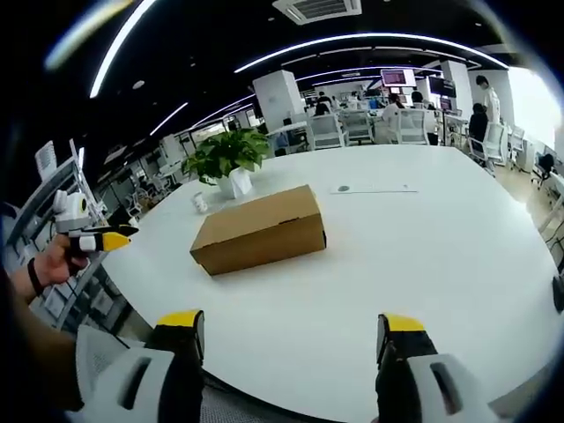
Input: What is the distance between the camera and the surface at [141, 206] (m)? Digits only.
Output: 3.71
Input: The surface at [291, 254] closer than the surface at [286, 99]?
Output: yes
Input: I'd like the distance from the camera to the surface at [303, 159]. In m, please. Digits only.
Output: 1.03
